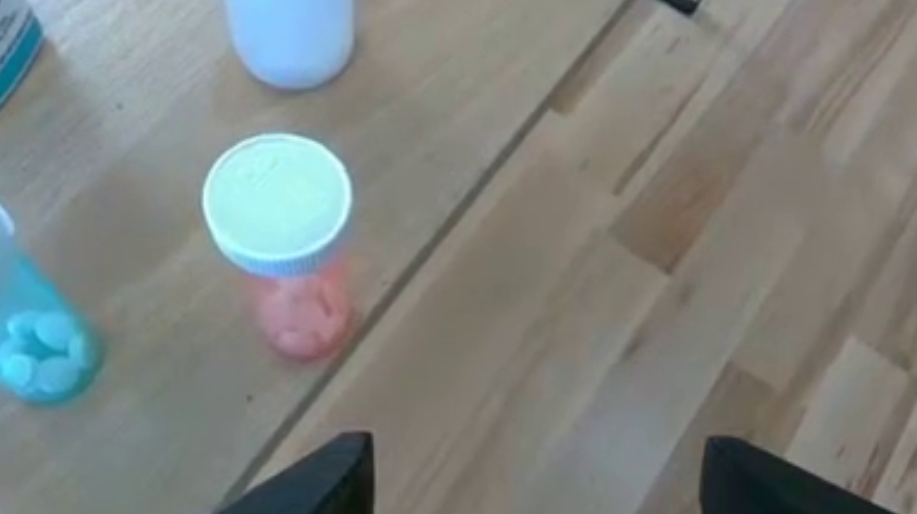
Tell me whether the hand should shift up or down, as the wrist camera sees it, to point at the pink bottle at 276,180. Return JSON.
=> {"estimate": "up"}
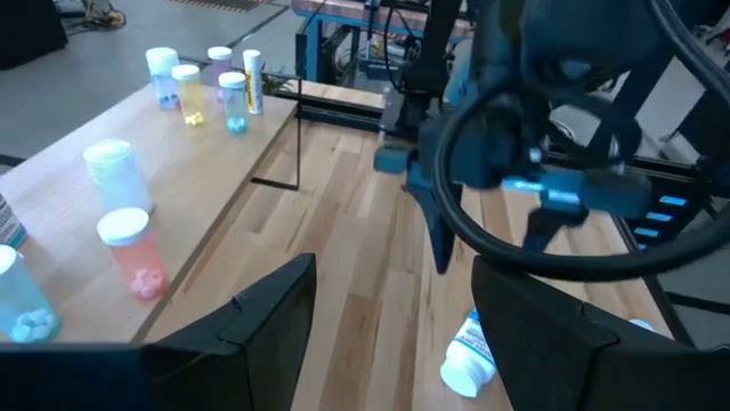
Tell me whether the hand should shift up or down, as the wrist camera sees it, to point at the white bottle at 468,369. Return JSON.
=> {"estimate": "down"}
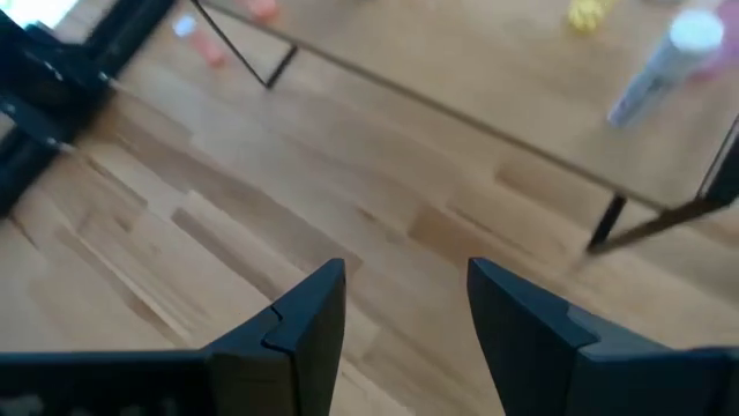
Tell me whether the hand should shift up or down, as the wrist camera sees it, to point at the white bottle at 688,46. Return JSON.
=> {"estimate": "up"}
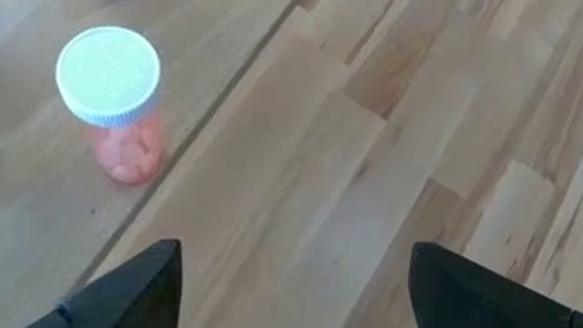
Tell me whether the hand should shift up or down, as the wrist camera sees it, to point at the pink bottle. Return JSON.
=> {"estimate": "up"}
